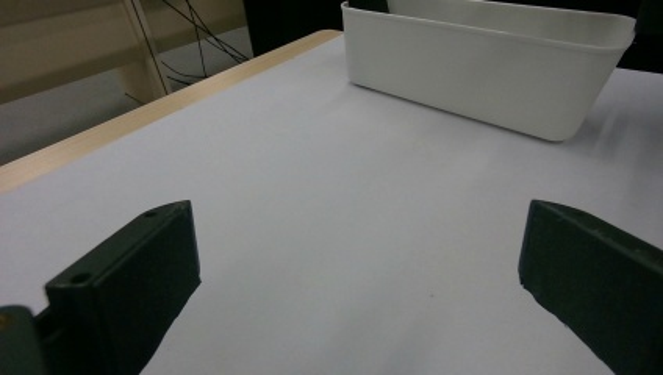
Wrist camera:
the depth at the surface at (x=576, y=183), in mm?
294 millimetres.
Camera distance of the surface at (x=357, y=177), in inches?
12.1 inches.
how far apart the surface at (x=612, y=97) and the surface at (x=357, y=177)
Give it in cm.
35.3 centimetres.
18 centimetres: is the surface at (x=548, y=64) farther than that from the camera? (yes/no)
Yes.
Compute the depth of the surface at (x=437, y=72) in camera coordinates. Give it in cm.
36.1 centimetres.
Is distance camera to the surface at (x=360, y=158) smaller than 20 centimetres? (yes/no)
No.
